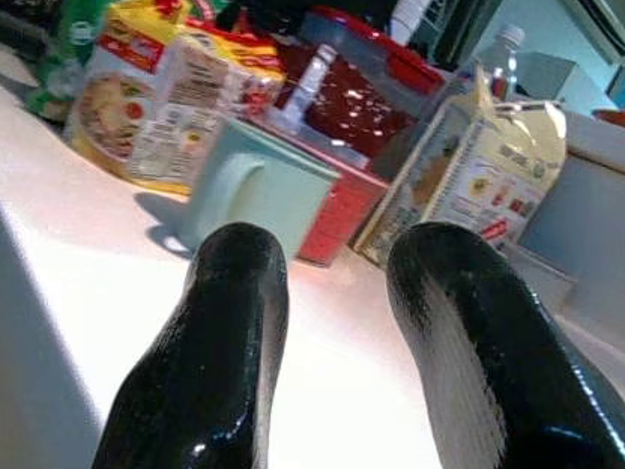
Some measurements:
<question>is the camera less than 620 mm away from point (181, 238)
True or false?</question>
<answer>True</answer>
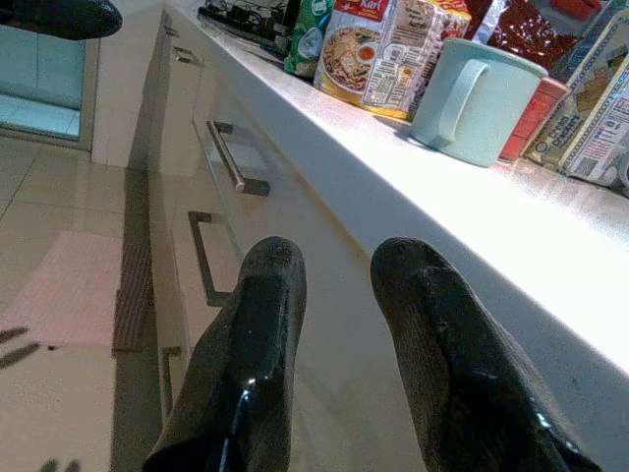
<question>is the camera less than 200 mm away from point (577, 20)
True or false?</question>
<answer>False</answer>
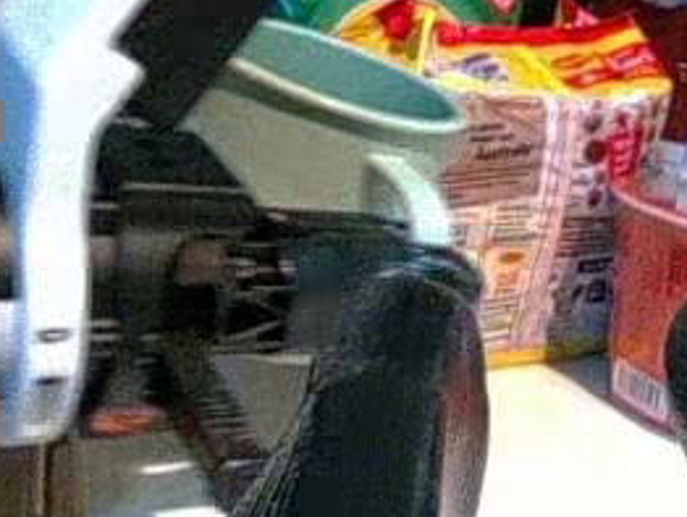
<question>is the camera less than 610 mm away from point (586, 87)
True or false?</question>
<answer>True</answer>
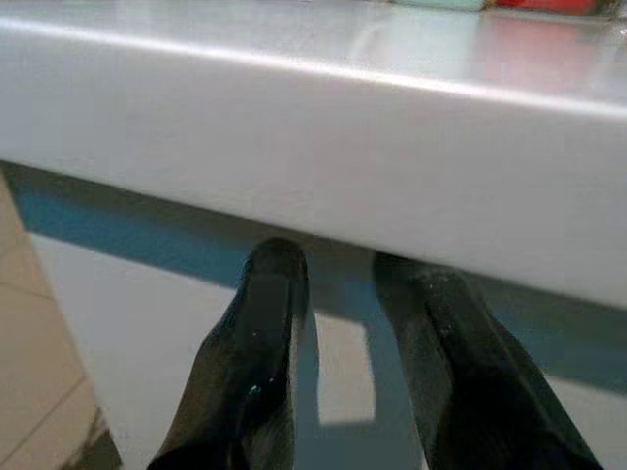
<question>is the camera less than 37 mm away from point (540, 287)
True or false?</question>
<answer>False</answer>
